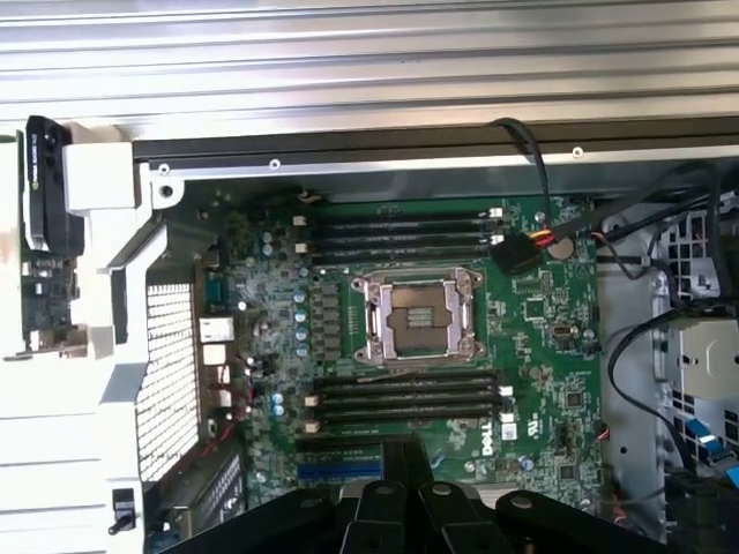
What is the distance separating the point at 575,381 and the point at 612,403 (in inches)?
1.58

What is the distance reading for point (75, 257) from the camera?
0.336 m

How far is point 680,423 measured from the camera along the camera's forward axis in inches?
14.13

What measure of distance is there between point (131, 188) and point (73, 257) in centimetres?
17.2

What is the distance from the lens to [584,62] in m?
0.376

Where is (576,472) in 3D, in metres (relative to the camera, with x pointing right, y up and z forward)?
(0.167, -0.153, 0.362)

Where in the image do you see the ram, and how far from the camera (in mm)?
[398,227], 357 mm

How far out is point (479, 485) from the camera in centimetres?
36.1

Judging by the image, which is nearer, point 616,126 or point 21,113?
point 616,126

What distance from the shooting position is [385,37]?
375 millimetres

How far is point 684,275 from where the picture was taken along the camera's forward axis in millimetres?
349

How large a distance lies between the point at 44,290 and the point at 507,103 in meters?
0.374

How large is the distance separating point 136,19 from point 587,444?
0.505 m

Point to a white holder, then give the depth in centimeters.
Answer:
(87, 173), 20.3 centimeters

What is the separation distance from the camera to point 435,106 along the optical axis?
1.232ft

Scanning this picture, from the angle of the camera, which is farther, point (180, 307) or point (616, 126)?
point (180, 307)

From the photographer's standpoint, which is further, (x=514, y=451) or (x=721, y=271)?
(x=514, y=451)

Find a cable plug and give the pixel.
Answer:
(520, 247)

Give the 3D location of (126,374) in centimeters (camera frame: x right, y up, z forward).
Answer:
(-11.6, -4.4, 21.6)

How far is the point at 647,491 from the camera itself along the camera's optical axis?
1.229 ft
